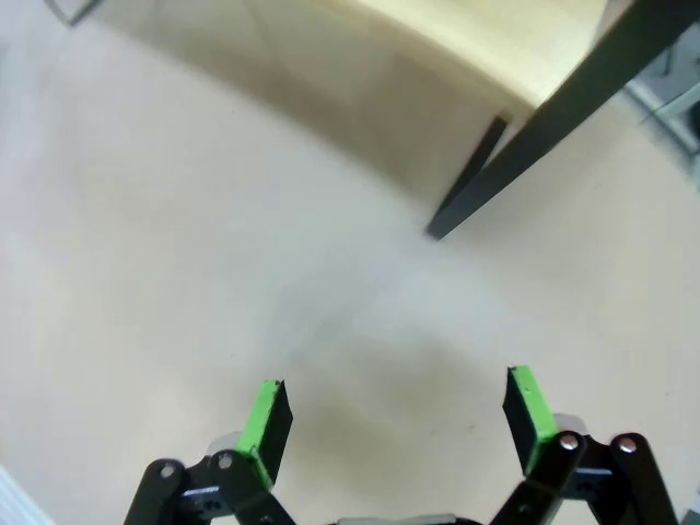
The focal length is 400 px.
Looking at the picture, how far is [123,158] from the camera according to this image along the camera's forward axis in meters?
0.255

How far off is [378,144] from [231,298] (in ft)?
0.434

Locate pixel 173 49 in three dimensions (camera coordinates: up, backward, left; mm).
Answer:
(183, -269, 138)

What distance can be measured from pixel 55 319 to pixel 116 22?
0.278 metres

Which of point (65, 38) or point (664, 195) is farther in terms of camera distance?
point (65, 38)

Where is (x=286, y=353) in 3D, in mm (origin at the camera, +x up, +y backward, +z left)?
(-46, -226, 33)

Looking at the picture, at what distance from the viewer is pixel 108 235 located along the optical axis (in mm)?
246

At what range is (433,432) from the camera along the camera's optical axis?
0.703 feet

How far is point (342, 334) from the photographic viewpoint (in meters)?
0.226

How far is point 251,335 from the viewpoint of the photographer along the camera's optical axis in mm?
229

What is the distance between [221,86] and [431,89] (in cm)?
14.9

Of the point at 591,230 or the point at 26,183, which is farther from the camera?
the point at 26,183

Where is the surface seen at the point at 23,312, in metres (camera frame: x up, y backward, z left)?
(-0.030, -0.244, 0.254)

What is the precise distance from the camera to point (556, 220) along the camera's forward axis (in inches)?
9.05

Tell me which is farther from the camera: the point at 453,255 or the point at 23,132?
the point at 23,132

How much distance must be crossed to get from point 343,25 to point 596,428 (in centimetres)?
33.4

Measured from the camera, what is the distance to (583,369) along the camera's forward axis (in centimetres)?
21.4

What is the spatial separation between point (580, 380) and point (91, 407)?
32.6 centimetres

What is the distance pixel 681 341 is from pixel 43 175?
52.0 cm

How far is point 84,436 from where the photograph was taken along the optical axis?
22.7 cm

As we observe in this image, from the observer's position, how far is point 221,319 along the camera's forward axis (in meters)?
0.232
